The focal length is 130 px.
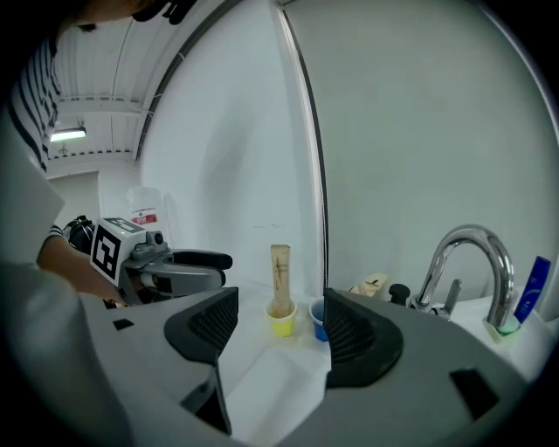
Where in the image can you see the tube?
(280, 278)

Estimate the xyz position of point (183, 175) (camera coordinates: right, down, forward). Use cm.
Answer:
(-53.1, -25.8, 60.9)

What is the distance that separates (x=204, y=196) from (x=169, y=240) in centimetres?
70.1

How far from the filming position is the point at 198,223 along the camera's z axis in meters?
0.581

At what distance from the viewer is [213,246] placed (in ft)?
1.760

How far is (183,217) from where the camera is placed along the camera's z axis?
678 millimetres

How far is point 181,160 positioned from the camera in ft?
2.007

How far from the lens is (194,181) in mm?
548

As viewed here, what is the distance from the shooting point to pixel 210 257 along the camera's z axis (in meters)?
0.201

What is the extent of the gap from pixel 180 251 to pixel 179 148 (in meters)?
0.788

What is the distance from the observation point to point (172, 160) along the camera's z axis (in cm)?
69.4

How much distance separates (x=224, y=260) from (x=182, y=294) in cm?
9.1

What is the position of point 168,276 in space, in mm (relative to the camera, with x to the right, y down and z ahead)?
(-116, 55, 106)

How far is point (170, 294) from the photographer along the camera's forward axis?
0.107 meters

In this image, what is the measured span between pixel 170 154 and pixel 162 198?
35.6cm
